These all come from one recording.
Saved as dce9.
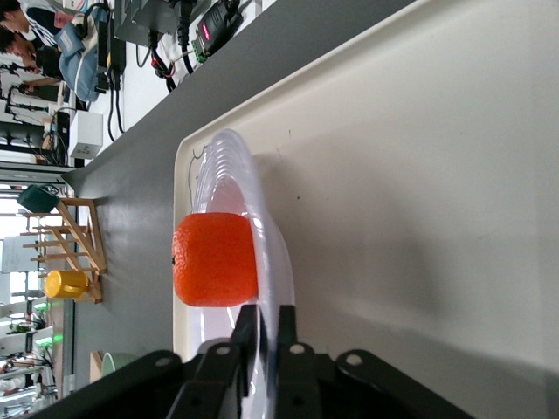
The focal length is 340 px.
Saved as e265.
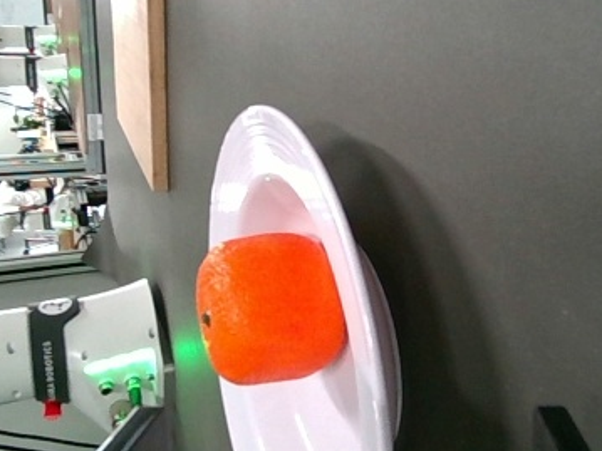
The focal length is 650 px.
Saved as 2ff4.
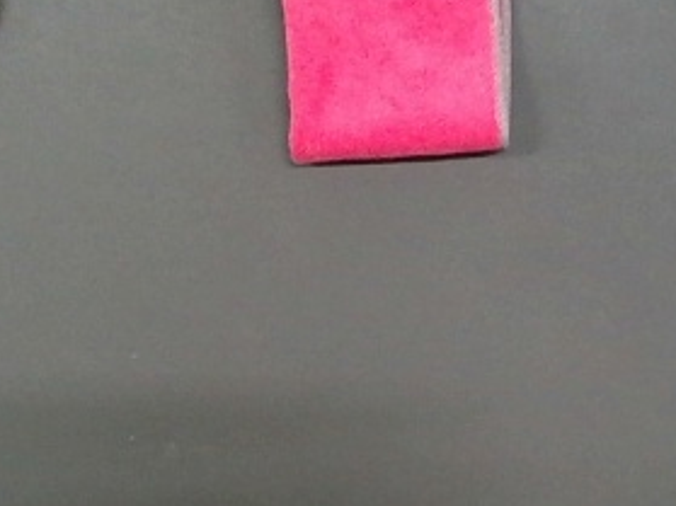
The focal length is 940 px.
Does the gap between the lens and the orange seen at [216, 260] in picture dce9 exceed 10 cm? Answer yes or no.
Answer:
yes
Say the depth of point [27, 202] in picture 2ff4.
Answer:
I'd estimate 57.9 cm.
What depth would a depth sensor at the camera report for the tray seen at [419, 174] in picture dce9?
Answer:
Somewhere near 16.5 cm.
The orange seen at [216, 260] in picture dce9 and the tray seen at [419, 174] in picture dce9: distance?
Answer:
Around 12.0 cm, point to point.
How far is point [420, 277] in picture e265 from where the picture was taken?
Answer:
Looks like 23.2 cm.
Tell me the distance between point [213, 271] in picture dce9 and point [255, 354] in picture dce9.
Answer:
Estimated: 6.3 cm.
